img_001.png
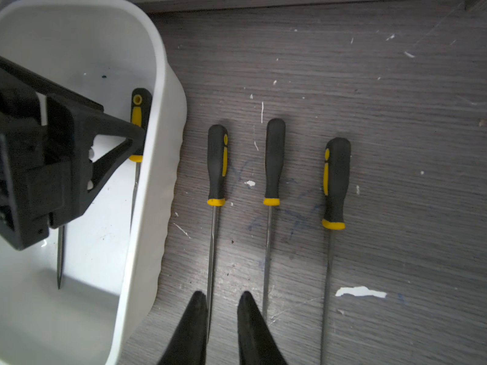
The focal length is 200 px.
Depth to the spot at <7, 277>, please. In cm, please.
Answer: 16.9 centimetres
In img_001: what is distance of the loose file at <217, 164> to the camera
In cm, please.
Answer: 15.9 centimetres
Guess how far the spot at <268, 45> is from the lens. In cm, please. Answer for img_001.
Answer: 16.8 centimetres
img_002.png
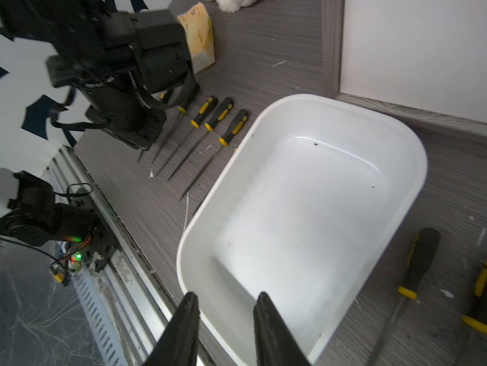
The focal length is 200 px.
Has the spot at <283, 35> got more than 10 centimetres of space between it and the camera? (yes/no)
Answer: Yes
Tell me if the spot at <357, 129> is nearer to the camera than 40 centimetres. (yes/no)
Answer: Yes
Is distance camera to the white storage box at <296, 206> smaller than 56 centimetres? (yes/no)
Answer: Yes
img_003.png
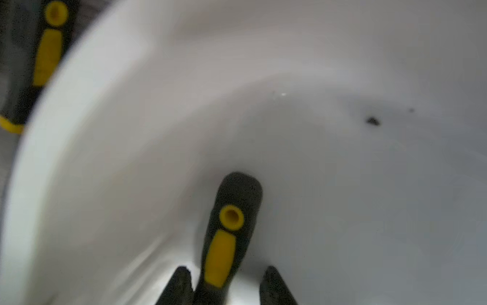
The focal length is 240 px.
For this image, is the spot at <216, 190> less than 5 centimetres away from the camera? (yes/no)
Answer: No
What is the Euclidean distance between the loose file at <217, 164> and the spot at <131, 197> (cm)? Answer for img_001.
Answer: 9.0 centimetres
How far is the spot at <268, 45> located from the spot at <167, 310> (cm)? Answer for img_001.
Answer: 22.8 centimetres
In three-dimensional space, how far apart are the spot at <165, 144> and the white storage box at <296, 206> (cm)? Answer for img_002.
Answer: 28.0 centimetres
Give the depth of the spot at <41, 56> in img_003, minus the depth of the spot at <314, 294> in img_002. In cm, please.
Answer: -13.6 centimetres
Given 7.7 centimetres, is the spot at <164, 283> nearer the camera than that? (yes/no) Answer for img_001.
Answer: No
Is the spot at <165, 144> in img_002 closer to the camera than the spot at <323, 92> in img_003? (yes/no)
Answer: No
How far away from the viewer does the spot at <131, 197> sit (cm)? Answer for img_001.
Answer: 18.1 centimetres
